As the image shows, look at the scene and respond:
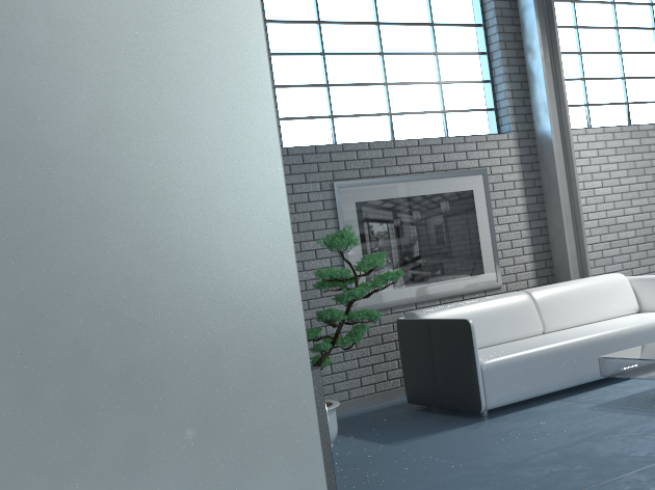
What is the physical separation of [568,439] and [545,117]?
3.53 metres

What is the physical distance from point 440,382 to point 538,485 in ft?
6.41

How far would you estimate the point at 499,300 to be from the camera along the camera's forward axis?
267 inches

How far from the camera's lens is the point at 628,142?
857 cm

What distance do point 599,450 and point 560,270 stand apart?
327cm

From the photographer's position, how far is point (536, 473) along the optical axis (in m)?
4.44

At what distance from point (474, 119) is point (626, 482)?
14.6 ft

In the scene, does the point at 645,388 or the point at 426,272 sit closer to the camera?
the point at 645,388

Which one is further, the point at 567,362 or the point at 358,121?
the point at 358,121

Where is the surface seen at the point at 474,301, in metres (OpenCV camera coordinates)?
(1.08, 0.42, 6.71)

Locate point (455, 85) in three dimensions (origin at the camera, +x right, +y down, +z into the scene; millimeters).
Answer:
(1108, -1375, 7874)

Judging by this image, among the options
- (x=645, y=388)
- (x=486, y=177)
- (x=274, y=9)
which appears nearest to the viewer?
(x=645, y=388)

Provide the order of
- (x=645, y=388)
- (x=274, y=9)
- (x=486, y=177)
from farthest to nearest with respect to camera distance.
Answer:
(x=486, y=177), (x=274, y=9), (x=645, y=388)

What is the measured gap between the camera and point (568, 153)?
7.85 m

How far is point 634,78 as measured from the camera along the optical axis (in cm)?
893

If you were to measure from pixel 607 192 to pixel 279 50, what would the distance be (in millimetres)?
3391

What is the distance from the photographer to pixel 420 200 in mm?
7356

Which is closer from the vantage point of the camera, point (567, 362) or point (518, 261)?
point (567, 362)

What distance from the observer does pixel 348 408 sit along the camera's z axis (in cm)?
693

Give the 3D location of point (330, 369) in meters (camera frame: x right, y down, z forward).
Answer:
(0.02, 0.92, 6.88)

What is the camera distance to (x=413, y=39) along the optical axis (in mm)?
7690

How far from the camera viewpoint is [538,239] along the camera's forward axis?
7.95 m

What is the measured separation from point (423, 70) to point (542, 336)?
8.25 ft
